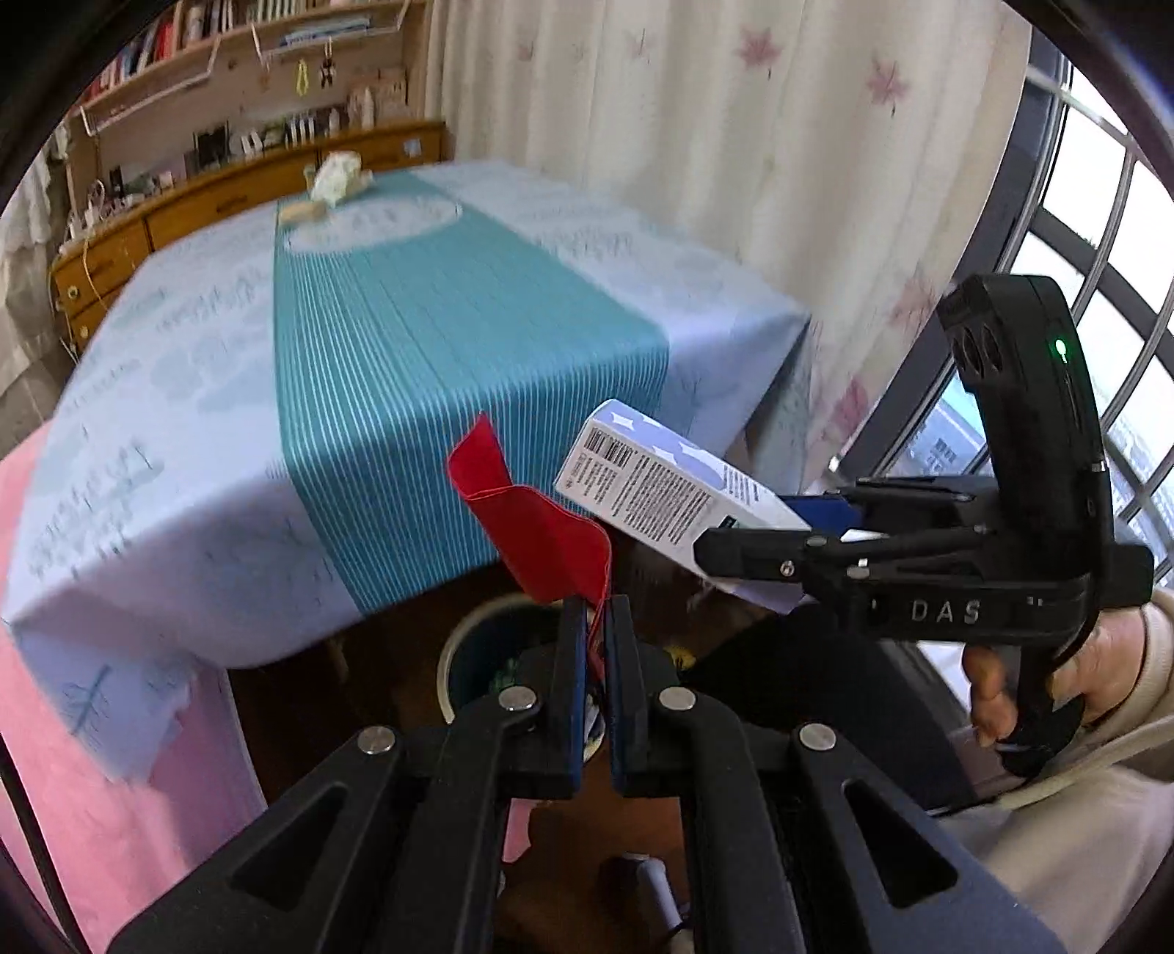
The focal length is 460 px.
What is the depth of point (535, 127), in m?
0.601
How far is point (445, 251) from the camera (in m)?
0.326
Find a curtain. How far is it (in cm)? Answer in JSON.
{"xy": [660, 147], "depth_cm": 45.6}
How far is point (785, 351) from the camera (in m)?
0.362
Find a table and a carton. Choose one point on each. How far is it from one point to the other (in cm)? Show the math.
Table: pixel (366, 330), depth ≈ 23.9 cm
Carton: pixel (652, 492), depth ≈ 16.7 cm
Gap across the image ≈ 18.3 cm
Depth gap = 23.9 - 16.7 = 7.2 cm
Distance = √(gap across the image² + depth gap²) = √(18.3² + 7.2²) = 19.7 cm
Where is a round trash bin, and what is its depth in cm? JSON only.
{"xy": [469, 646], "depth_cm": 56.2}
